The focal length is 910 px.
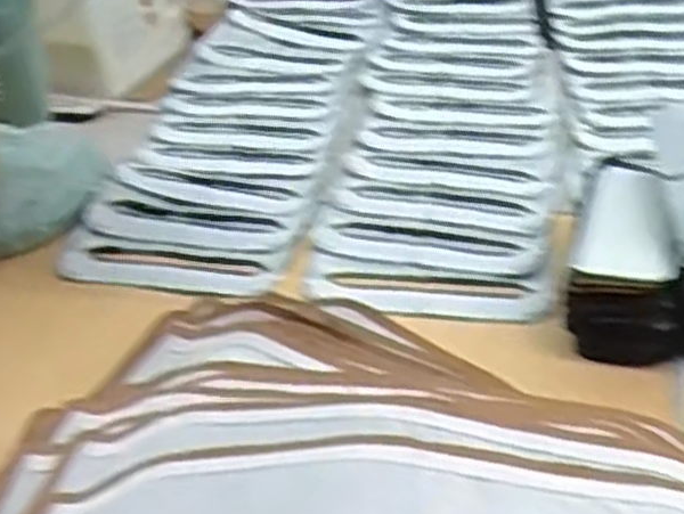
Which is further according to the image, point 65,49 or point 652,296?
point 65,49

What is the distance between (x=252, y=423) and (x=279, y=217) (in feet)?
1.07

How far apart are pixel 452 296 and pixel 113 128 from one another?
447 millimetres

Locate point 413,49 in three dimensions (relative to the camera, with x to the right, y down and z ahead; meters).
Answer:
(0.089, -0.260, 1.145)

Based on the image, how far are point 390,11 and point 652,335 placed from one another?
0.73 m

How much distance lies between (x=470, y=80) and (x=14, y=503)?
0.74 metres

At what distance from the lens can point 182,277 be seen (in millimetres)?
764

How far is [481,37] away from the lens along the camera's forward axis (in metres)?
1.17

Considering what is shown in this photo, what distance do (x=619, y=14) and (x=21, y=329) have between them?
0.88 m

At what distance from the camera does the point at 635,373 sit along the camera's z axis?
651 millimetres

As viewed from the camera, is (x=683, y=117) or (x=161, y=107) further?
(x=161, y=107)

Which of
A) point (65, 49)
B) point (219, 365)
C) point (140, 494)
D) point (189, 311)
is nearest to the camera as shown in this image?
point (140, 494)

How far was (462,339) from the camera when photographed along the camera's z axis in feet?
2.25

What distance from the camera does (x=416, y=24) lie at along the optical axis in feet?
3.98

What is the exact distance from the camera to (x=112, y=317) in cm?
71.7

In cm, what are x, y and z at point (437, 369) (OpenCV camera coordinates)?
(6.6, 7.9, 63.4)

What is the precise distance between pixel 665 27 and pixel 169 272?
0.75 meters

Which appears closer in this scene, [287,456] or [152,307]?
[287,456]

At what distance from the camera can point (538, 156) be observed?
91.1 cm

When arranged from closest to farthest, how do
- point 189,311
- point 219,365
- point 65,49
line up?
1. point 219,365
2. point 189,311
3. point 65,49

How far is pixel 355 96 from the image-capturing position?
1.04m

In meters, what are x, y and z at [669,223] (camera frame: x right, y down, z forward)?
(0.243, -0.024, 0.679)

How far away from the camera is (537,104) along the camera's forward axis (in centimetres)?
100.9
